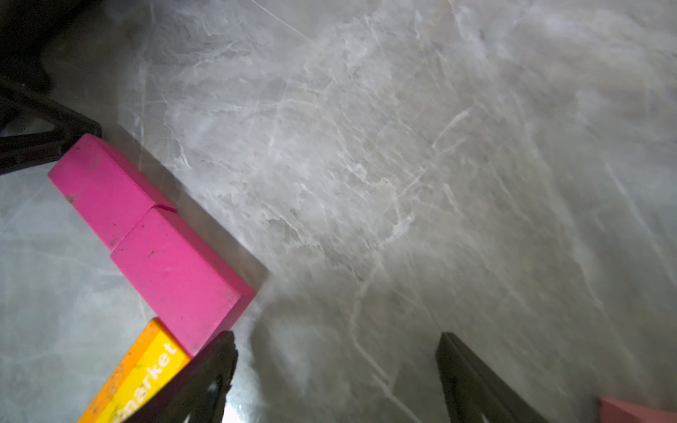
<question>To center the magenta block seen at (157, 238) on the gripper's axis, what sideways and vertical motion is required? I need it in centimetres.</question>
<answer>You'd move 8.1 centimetres left and 3.0 centimetres up.</answer>
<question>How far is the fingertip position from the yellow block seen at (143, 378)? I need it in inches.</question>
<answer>I'd put it at 3.1 inches.</answer>
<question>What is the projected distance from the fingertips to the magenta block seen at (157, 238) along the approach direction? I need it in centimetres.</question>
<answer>2.7 centimetres forward.</answer>
